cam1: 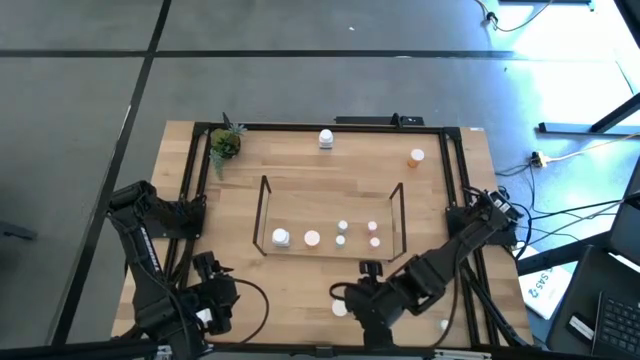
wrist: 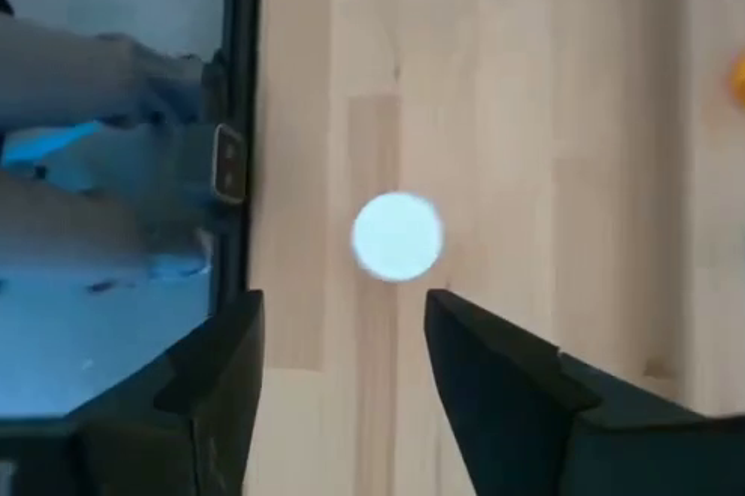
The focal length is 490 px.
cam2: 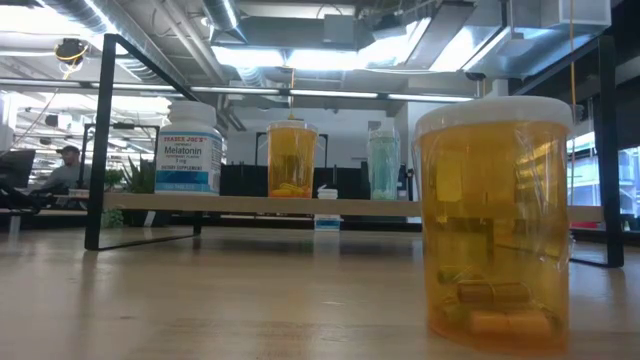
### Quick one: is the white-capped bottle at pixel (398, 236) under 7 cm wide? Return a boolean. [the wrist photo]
true

